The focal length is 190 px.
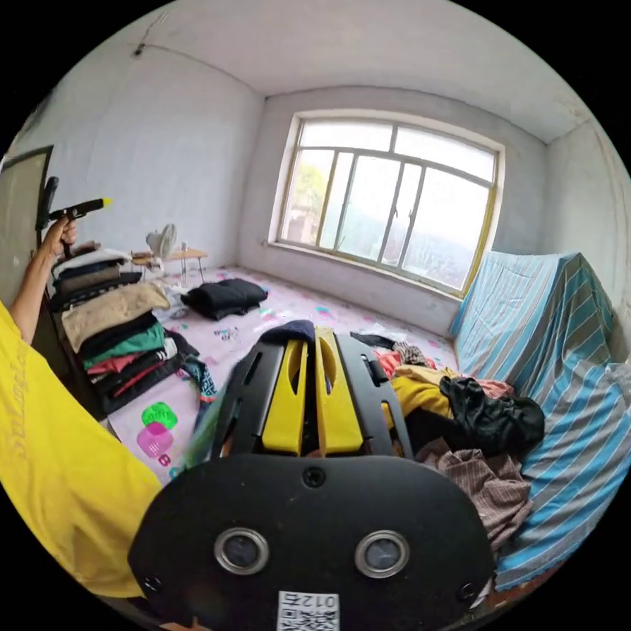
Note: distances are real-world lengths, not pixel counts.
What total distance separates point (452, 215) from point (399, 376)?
204.9cm

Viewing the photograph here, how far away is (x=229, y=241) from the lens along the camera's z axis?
2.525 meters

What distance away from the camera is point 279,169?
82.89 inches

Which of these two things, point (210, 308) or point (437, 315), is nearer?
point (210, 308)

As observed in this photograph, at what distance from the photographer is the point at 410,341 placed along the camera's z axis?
173.0cm

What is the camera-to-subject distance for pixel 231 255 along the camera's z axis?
2686 mm

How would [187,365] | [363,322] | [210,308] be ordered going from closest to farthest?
1. [187,365]
2. [210,308]
3. [363,322]

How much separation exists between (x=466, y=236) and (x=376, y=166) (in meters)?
1.327

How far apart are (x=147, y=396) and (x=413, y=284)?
2.387m

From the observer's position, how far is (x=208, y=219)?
2.073 metres

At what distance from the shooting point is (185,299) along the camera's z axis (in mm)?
1325

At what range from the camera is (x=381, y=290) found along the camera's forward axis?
2.168m

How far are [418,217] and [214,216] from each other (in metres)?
2.496

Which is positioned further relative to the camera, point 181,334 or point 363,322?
point 363,322

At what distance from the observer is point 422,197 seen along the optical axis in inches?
72.80

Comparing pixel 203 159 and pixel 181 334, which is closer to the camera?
pixel 181 334

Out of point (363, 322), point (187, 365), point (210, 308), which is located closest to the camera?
point (187, 365)

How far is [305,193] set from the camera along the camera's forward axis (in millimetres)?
2335

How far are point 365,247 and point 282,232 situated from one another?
1.157 meters

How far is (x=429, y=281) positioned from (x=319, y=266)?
1.352 m

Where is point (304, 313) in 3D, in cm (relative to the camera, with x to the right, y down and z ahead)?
(-9.8, -2.3, 177.0)

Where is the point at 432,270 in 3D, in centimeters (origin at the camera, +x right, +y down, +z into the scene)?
(139.8, -53.9, 207.7)

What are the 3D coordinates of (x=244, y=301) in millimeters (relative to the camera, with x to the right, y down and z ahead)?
(-578, -115, 1528)
